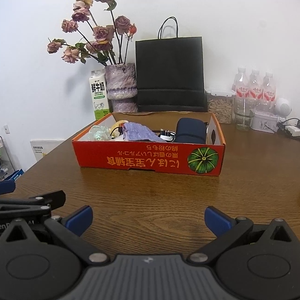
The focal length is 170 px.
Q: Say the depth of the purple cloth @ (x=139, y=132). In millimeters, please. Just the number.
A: 430
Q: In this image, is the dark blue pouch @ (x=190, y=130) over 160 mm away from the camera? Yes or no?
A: yes
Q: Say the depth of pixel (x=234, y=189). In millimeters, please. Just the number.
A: 292
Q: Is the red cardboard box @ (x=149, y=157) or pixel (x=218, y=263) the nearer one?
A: pixel (x=218, y=263)
